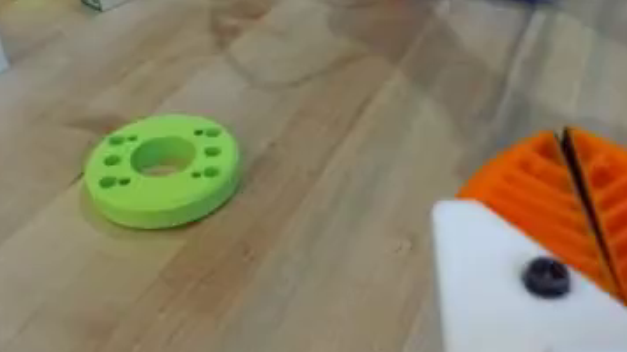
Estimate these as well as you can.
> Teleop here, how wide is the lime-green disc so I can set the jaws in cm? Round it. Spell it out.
Nine centimetres
